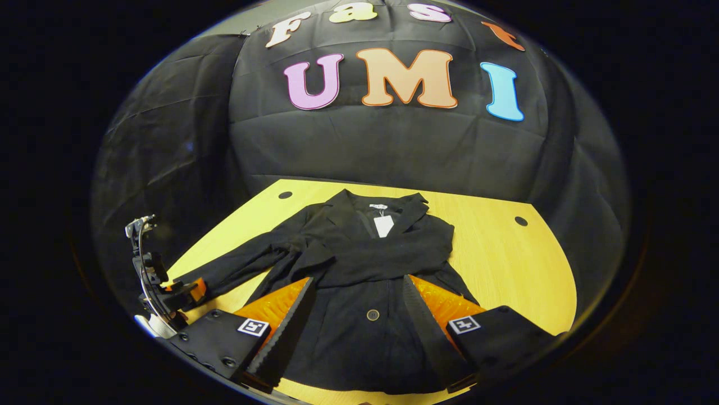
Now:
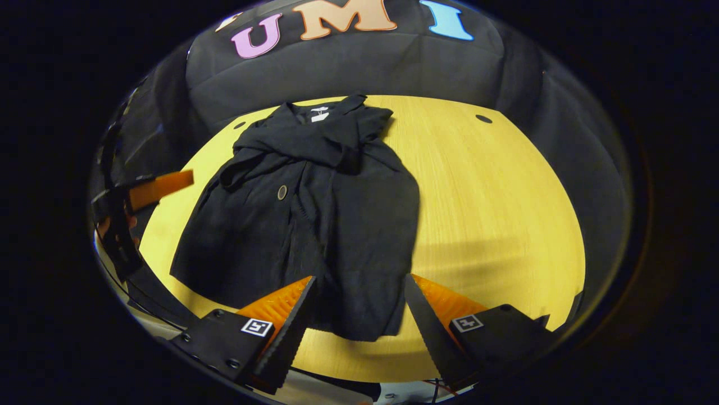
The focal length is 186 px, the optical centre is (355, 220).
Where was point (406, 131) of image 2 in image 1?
[469, 253]
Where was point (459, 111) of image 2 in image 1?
[501, 215]
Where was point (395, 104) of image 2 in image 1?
[451, 210]
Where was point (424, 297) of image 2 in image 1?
on the gripper
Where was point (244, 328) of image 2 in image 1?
on the gripper
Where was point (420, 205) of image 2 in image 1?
hidden
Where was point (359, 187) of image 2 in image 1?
hidden
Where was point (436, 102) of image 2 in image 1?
[483, 204]
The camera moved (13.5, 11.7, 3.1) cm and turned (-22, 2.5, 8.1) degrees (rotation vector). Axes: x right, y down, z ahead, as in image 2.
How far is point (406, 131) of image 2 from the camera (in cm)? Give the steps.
Match in image 1: (469, 253)
Lens distortion: too large to triangulate
Estimated depth ≈ 33.6 cm
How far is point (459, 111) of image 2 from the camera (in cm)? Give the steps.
Match in image 1: (501, 215)
Lens distortion: too large to triangulate
Estimated depth ≈ 40.8 cm
